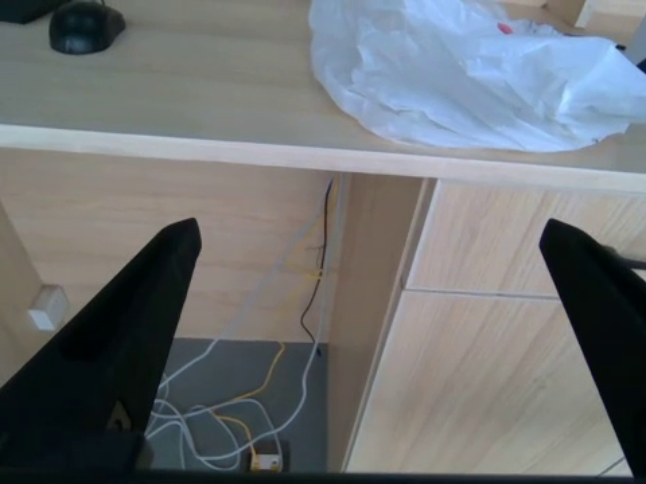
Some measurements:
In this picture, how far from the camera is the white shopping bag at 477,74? ~26 centimeters.
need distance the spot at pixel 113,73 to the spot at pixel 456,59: ~28 centimeters.
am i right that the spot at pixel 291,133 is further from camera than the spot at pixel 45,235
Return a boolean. False
